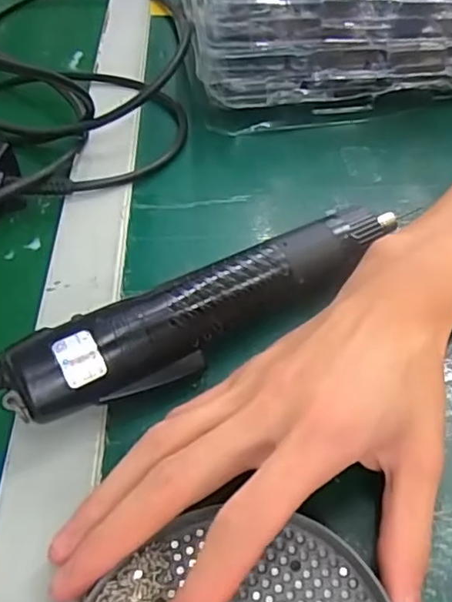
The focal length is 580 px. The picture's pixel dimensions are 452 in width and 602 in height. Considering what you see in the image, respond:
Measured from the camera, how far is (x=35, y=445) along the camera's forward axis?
10.63 inches

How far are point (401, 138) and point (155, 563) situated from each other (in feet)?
1.086

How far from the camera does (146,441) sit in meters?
0.236

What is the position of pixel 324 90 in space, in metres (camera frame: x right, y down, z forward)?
(0.071, -0.151, 0.399)

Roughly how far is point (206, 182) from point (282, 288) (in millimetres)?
126

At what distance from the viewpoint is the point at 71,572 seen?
0.214 metres

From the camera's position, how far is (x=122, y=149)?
408 mm

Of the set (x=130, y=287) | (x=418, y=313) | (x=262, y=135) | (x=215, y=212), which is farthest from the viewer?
(x=262, y=135)

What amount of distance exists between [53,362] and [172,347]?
0.052m

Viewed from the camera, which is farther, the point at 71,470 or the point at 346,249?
the point at 346,249

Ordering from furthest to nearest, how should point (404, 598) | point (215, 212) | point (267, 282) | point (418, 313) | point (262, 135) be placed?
point (262, 135) → point (215, 212) → point (267, 282) → point (418, 313) → point (404, 598)

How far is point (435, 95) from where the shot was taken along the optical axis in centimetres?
43.1

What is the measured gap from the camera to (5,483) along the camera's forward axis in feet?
0.849

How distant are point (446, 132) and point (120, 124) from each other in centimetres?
24.5

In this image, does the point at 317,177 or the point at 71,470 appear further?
the point at 317,177

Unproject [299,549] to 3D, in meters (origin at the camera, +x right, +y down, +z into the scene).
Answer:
(0.029, 0.095, 0.227)

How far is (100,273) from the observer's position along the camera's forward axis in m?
0.333

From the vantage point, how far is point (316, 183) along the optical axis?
38.5 cm

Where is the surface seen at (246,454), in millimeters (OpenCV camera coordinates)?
(8, 57, 220)

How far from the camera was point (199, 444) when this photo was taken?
0.221 metres

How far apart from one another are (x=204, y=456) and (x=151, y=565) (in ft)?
0.148

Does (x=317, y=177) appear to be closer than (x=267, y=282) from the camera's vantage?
No
